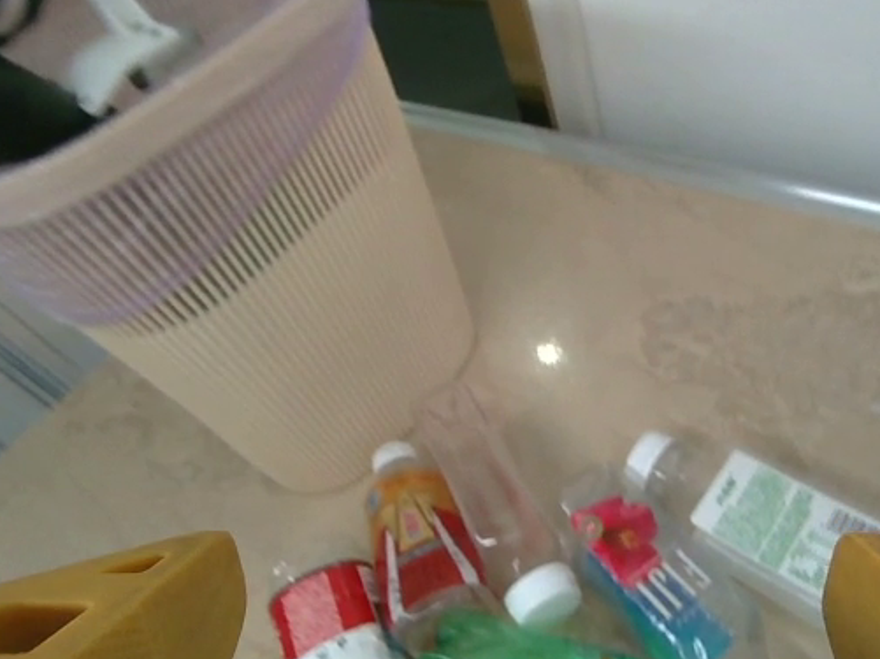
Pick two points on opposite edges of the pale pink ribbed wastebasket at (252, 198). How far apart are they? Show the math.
Real size ≈ 21.8 cm
Edges: (132, 366), (371, 34)
Size in pixels = √((371 - 132)² + (366 - 34)²) = 409 px
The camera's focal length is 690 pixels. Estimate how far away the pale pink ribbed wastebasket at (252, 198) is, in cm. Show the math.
Distance from the camera = focal length · real size / size in pixels = 690 · 21.8 / 409 = 36.8 cm
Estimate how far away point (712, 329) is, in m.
0.513
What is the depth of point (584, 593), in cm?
39.2
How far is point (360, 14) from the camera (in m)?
0.356
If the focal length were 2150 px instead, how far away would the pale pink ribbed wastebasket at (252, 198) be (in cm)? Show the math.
Distance from the camera = focal length · real size / size in pixels = 2150 · 21.8 / 409 = 114.6 cm
